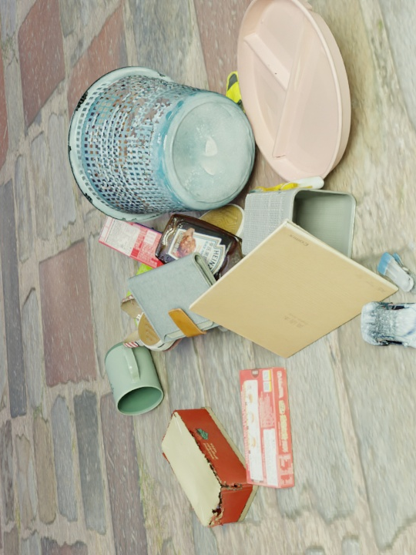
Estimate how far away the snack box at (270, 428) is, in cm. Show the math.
Edges: (262, 368), (270, 487)
Physical size ~ 15.8 cm
Size in pixels = sqrt((270 - 262)**2 + (487 - 368)**2) = 119 px
Focal length ~ 710 px
Distance = focal length * physical size / size in pixels = 710 * 15.8 / 119 = 94.3 cm
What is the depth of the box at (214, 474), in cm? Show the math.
Edges: (174, 410), (237, 522)
Physical size ~ 18.4 cm
Size in pixels = sqrt((237 - 174)**2 + (522 - 410)**2) = 129 px
Distance = focal length * physical size / size in pixels = 710 * 18.4 / 129 = 101.3 cm
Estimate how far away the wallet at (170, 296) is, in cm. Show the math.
Edges: (123, 310), (211, 272)
Physical size ~ 12.6 cm
Size in pixels = sqrt((211 - 123)**2 + (310 - 272)**2) = 96 px
Distance = focal length * physical size / size in pixels = 710 * 12.6 / 96 = 93.2 cm
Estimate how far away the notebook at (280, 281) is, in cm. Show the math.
Edges: (190, 310), (397, 289)
Physical size ~ 24.0 cm
Size in pixels = sqrt((397 - 190)**2 + (310 - 289)**2) = 208 px
Distance = focal length * physical size / size in pixels = 710 * 24.0 / 208 = 81.9 cm
